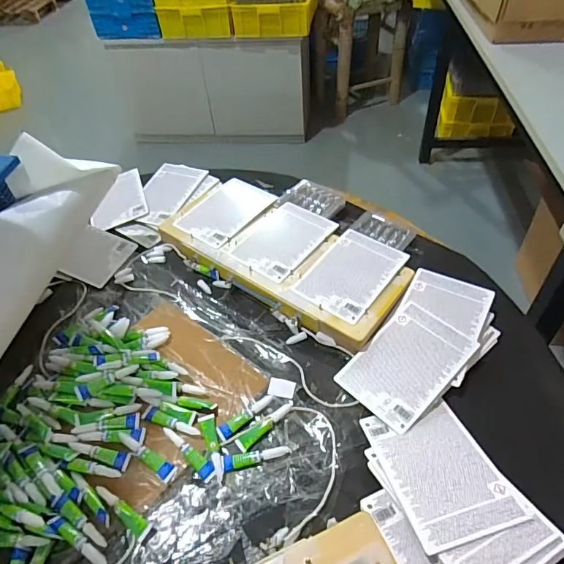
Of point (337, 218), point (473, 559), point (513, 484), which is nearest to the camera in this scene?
point (473, 559)

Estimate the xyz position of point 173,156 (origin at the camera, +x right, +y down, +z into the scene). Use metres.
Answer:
(-0.669, -0.773, 2.681)

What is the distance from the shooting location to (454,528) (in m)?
0.433

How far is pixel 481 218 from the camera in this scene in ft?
6.538

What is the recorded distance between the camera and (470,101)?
223.9cm

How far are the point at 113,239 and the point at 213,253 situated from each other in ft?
0.674

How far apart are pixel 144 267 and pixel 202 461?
1.222ft

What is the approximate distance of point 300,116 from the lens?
2.380m

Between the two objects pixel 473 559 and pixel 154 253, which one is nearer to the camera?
pixel 473 559

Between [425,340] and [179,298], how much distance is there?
1.264ft

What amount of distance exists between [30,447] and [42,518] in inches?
3.69

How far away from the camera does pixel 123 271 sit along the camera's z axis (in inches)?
29.68

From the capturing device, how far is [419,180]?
2.237 meters

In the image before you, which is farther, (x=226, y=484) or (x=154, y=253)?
(x=154, y=253)

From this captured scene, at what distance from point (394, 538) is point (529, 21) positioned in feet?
4.959

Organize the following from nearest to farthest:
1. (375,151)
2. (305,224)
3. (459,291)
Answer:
(459,291), (305,224), (375,151)

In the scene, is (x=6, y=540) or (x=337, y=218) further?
(x=337, y=218)

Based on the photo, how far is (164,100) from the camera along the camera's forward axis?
7.978 ft

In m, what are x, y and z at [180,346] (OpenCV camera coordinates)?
(-0.150, 0.095, 0.638)

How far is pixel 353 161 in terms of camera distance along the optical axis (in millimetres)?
2329

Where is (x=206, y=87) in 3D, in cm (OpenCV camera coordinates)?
(-40.8, -105.0, 234.5)

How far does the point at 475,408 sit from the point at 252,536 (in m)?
0.314

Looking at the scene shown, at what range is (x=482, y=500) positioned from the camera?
45.3 cm
